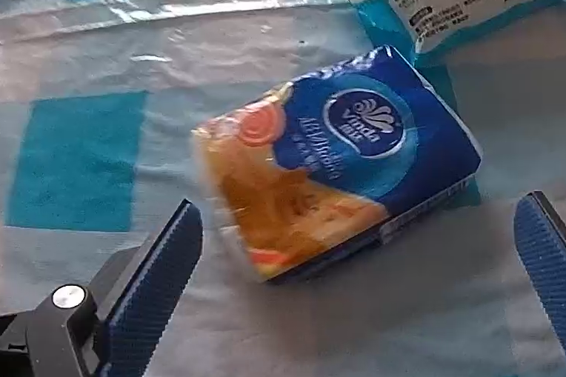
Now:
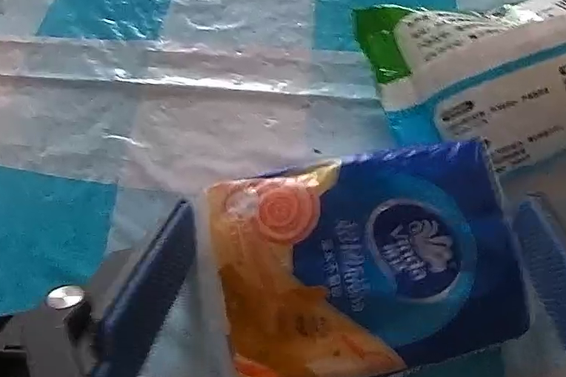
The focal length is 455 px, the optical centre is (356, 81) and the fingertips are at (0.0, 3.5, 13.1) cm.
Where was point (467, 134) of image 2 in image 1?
[414, 5]
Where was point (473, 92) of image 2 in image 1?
out of view
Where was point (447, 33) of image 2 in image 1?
out of view
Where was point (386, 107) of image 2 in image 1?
[353, 1]
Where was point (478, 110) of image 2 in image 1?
out of view
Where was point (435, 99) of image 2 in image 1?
out of view
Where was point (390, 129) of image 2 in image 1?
[358, 15]
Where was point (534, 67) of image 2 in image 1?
out of view
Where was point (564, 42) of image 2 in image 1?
out of view
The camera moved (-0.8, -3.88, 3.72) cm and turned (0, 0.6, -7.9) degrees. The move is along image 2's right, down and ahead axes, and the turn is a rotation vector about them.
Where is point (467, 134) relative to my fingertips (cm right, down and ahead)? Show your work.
In image 1: (414, 5)
Lens distortion: small
Corrected for the turn = (414, 5) rotated by (0, -0.6, 7.9) degrees = (419, 13)
Parallax in y = 13 - 134 = -121 px
Pixels from centre = 13 - 81 = -68 px
Depth = (focal length · move down - pixels from centre · move ahead) / parallax = (455 · (-3.88) - (-68) · 3.72) / (-121) = (-1765.4 - (-252.96)) / (-121) = -1512.44 / (-121) = 12.5 cm
Right of the camera = (x - centre x) · depth / focal length = (467 - 356) · 12.5 / 455 = 3.0 cm
Down from the camera = (y - centre y) · depth / focal length = (134 - 81) · 12.5 / 455 = 1.5 cm
Offset = (right, down, depth) - fingertips = (3.0, 1.5, 12.5) - (0.0, 3.5, 13.1) = (3.0, -2.0, -0.6) cm
Would closing now pinch that exact spot? no
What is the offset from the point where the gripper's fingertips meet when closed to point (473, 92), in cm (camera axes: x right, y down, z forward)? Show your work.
In image 1: out of view, so can't triangulate
Estimated depth ≈ 12.6 cm
Right of the camera = (x - centre x) · depth / focal length = (473 - 356) · 12.6 / 455 = 3.2 cm
Down from the camera = (y - centre y) · depth / focal length = (92 - 81) · 12.6 / 455 = 0.3 cm
Offset = (right, down, depth) - fingertips = (3.2, 0.3, 12.6) - (0.0, 3.5, 13.1) = (3.2, -3.2, -0.5) cm
Would closing now pinch that exact spot? no
